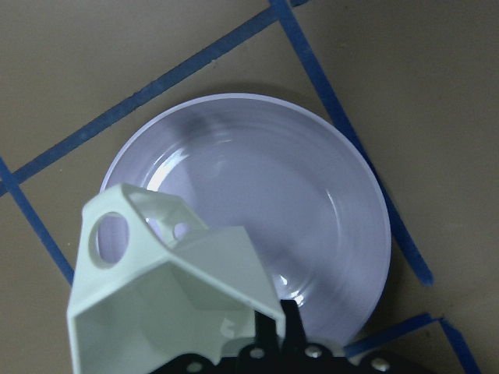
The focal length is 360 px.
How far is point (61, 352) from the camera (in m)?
0.30
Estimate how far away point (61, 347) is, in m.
0.30
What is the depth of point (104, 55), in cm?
25.1
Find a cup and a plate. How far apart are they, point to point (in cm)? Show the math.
Cup: pixel (168, 301), depth ≈ 20.4 cm
Plate: pixel (312, 195), depth ≈ 24.9 cm
Difference across the image ≈ 10.6 cm
Depth difference = 24.9 − 20.4 = 4.5 cm
Distance = √(difference across the image² + depth difference²) = √(10.6² + 4.5²) = 11.5 cm
